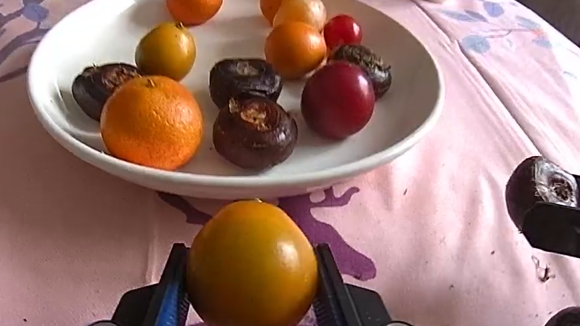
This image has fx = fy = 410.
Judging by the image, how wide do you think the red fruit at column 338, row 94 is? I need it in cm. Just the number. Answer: 4.0
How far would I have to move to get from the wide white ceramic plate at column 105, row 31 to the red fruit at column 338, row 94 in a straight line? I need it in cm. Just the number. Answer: 18.3
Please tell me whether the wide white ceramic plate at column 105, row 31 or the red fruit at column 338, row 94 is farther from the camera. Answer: wide white ceramic plate
